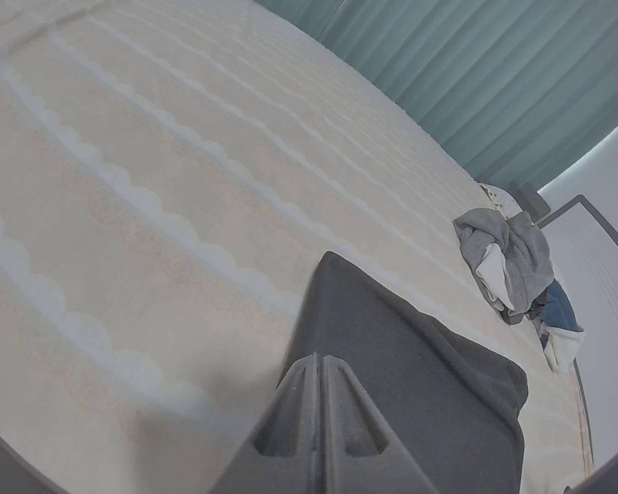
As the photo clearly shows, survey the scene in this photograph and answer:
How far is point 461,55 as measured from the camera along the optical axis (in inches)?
37.14

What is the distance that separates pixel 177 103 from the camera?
0.632 feet

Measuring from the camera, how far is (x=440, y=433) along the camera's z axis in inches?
5.17

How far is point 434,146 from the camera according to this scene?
0.915 meters

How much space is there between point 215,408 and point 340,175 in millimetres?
256

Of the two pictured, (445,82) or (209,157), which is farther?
(445,82)

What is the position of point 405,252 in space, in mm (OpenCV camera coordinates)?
(111, 7, 267)

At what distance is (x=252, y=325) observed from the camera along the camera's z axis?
5.25 inches

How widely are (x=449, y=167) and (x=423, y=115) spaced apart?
643mm

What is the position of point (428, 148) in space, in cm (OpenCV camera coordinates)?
(42.8, -35.4, 77.2)

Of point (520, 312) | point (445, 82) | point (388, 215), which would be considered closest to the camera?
point (388, 215)

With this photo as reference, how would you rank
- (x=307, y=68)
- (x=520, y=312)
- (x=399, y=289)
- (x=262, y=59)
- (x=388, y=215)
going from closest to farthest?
(x=399, y=289) → (x=388, y=215) → (x=520, y=312) → (x=262, y=59) → (x=307, y=68)

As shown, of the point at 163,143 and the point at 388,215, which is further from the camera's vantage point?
the point at 388,215

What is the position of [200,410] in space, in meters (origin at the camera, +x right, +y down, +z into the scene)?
(-0.051, 0.077, 0.096)

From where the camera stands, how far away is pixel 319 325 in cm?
14.1

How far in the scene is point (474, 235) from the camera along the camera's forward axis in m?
0.395

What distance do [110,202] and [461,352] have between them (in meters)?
0.301

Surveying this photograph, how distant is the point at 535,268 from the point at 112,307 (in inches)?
21.43

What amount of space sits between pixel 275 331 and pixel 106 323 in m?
0.089

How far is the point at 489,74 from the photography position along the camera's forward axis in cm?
94.2

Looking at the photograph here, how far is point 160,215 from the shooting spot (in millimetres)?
135

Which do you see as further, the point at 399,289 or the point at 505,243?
the point at 505,243

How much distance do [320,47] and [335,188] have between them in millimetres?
969
